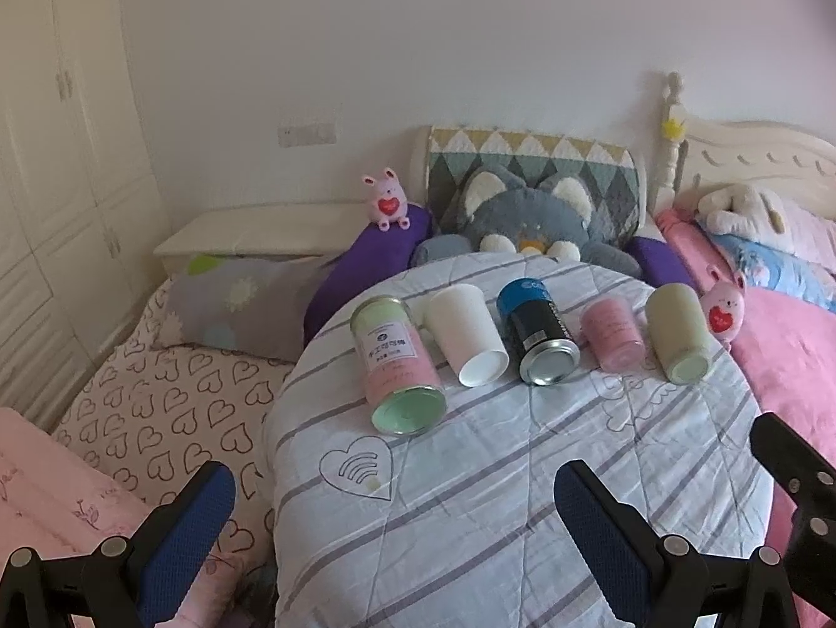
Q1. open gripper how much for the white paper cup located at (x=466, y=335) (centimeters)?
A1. 6 cm or so.

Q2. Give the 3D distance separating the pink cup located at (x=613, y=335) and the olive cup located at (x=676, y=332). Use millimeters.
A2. About 81 mm apart.

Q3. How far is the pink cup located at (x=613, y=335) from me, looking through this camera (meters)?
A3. Estimated at 0.35 m.

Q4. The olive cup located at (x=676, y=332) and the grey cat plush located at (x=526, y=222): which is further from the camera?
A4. The more distant is the grey cat plush.

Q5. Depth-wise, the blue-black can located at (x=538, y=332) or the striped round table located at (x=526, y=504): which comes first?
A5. That's the striped round table.

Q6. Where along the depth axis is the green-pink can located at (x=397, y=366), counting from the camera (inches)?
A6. Somewhere near 12 in.

